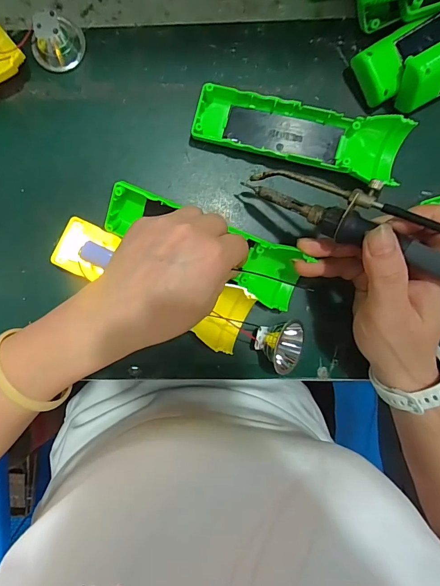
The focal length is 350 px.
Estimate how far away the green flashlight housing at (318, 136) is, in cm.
28.5
